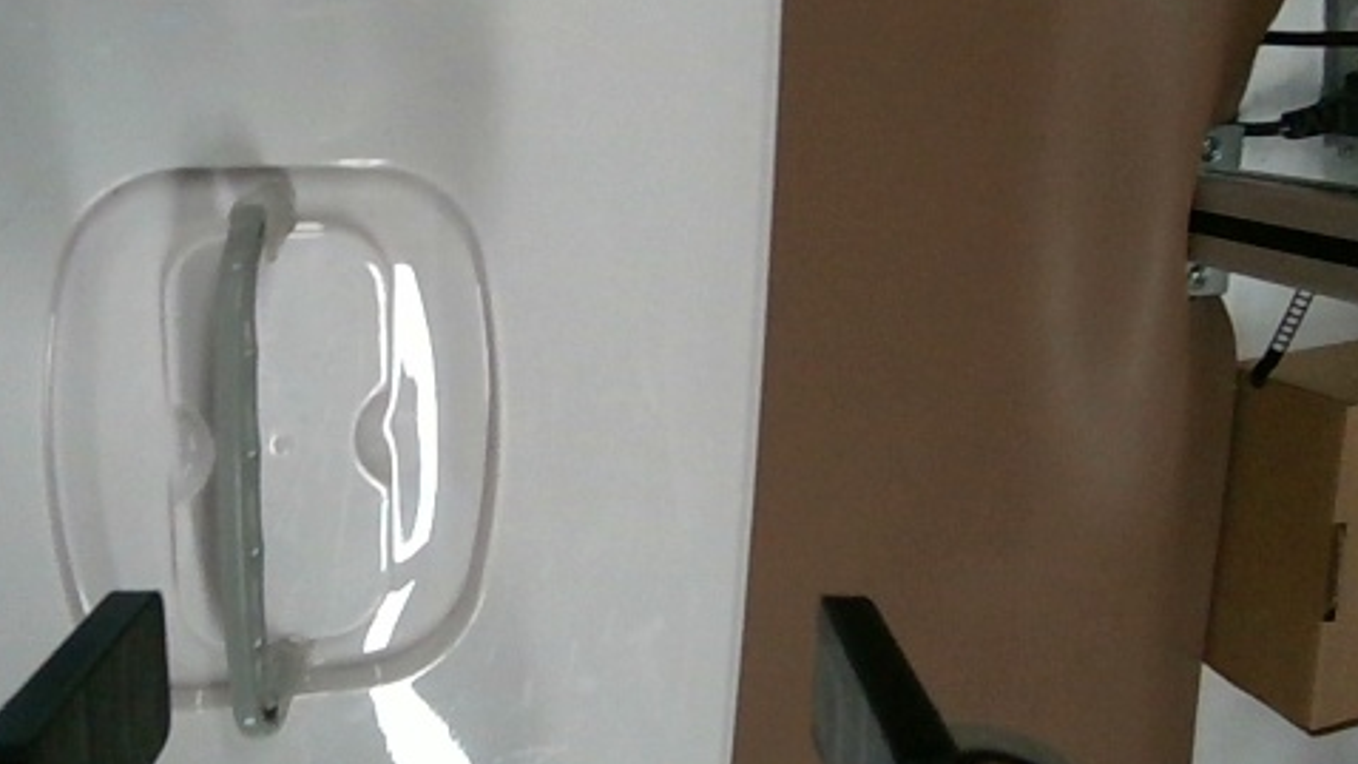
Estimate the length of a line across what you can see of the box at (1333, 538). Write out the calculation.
Actual span ~ 18.1 cm
Opposite edges: (1333, 347), (1333, 725)
Apparent span = 725 - 347 = 378 px
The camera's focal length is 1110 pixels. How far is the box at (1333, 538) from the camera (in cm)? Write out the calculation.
Depth = focal length * actual span / apparent span = 1110 * 18.1 / 378 = 53.2 cm
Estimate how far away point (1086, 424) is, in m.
0.50
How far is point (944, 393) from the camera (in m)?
0.48
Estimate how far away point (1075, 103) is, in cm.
47.2
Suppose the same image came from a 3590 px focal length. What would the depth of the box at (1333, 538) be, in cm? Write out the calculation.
Depth = focal length * actual span / apparent span = 3590 * 18.1 / 378 = 171.9 cm
